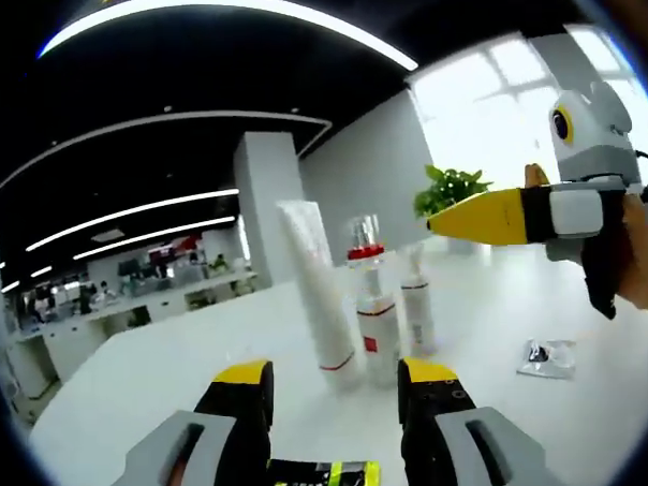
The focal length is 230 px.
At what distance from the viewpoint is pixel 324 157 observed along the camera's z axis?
11.655 feet

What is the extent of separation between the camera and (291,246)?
187mm

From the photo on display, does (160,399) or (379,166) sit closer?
(160,399)

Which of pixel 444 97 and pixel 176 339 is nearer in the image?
pixel 176 339

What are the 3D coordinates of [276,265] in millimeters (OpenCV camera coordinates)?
(-566, 263, 2647)

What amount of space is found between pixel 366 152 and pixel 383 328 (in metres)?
3.031

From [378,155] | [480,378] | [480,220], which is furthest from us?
[378,155]

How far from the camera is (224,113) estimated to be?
217.7 cm

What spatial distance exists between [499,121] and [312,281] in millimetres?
2480

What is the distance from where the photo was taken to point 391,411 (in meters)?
0.144

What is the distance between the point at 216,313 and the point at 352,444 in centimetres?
68.0

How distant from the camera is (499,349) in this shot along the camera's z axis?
168mm

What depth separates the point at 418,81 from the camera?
80.69 inches

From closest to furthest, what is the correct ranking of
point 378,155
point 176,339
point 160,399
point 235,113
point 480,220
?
point 480,220
point 160,399
point 176,339
point 235,113
point 378,155

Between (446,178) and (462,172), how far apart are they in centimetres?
8.6

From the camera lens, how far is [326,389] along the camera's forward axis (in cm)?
19.8

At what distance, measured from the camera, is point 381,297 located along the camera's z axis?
0.602 feet

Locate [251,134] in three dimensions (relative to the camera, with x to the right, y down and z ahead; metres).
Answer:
(-0.961, -1.447, 2.673)

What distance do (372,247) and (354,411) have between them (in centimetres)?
18.1

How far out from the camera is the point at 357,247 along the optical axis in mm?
269

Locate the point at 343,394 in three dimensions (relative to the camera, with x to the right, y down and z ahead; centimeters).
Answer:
(1.8, 14.6, 18.4)

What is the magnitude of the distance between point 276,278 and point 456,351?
2.542 m

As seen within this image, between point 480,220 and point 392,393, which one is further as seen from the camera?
point 392,393
